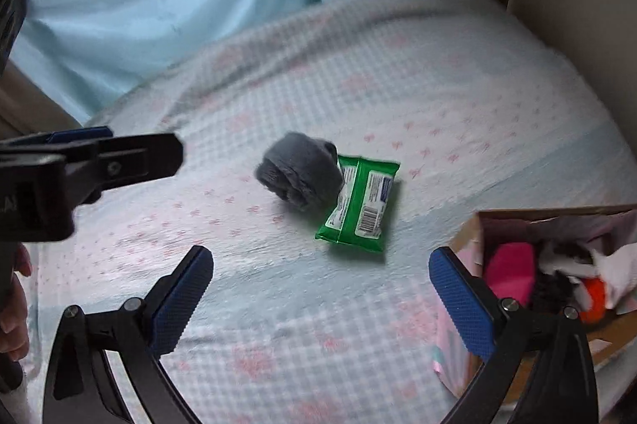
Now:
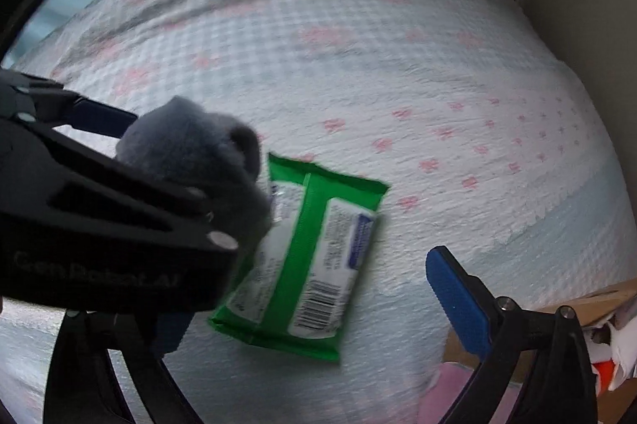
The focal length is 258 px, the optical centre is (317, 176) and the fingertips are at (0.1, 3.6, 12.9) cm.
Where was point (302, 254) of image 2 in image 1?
[358, 195]
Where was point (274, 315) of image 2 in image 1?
[348, 225]
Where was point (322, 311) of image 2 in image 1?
[370, 221]
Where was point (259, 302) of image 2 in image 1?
[340, 219]
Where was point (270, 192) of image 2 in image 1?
[341, 171]
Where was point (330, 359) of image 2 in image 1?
[378, 253]
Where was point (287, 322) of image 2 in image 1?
[354, 228]
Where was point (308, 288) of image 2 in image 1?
[362, 211]
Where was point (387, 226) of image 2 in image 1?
[402, 185]
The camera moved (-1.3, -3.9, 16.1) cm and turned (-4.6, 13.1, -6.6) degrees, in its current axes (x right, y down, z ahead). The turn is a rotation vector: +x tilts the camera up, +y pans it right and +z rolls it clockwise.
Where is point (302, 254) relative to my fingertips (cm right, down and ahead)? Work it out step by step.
In image 1: (358, 195)
Lens distortion: small
With the camera's turn undone = (358, 195) rotated by (4.6, -13.1, 6.6) degrees = (297, 175)
Parallax in y = 175 − 254 = -79 px
Pixels from centre = 175 − 176 = -1 px
Depth = (focal length × move down − pixels from centre × move ahead) / parallax = (258 × (-3.9) − (-1) × 16.1) / (-79) = (-1006.2 − (-16.1)) / (-79) = -990.1 / (-79) = 12.5 cm
Right of the camera ≈ -0.8 cm
Down from the camera ≈ 4.0 cm
Offset = (right, down, depth) − fingertips = (-0.8, 4.0, 12.5) − (0.1, 3.6, 12.9) = (-0.9, 0.4, -0.4) cm
Between the fingers? yes
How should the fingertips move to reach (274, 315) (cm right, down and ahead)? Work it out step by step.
In image 1: (348, 225)
Lens distortion: too large to triangulate
Estimated depth ≈ 11.3 cm
Right of the camera ≈ -2.1 cm
Down from the camera ≈ 6.9 cm
Offset = (right, down, depth) − fingertips = (-2.1, 6.9, 11.3) − (0.1, 3.6, 12.9) = (-2.2, 3.3, -1.6) cm
Between the fingers? no
